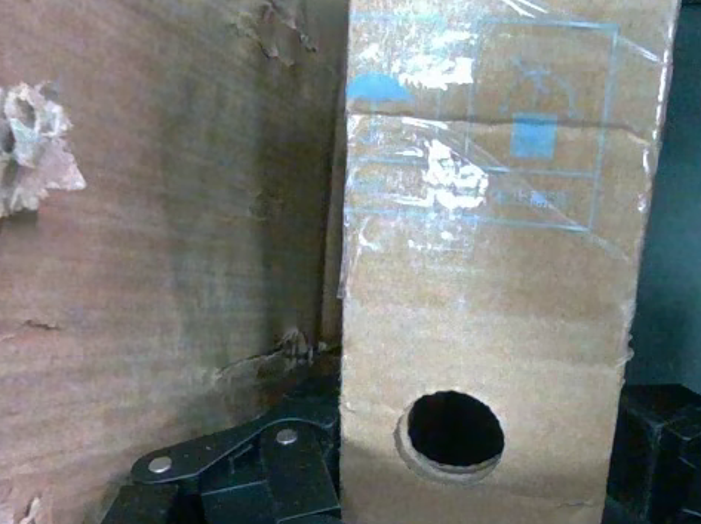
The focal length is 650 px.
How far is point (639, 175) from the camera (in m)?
0.11
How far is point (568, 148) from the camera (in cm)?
10.9
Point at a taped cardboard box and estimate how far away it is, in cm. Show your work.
Location: (512, 71)
Opposite edges: (343, 303), (631, 311)
Size in the image = √((631 - 343)² + (311 - 303)²) = 288 px
Physical size ≈ 5.2 cm
Depth = focal length × physical size / size in the image = 650 × 5.2 / 288 = 11.7 cm
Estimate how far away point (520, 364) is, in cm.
11.9
